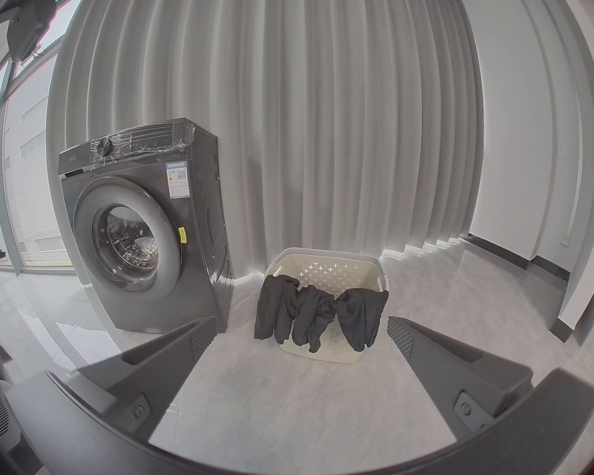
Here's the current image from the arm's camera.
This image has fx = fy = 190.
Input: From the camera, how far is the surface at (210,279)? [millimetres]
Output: 645 millimetres.
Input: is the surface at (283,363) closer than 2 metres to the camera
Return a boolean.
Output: True
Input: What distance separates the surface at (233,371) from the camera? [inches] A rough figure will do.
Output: 23 inches.
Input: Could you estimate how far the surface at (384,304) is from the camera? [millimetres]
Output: 446 millimetres.
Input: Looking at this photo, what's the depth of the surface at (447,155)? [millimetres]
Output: 1130 millimetres.
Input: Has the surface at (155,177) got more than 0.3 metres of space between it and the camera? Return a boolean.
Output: True
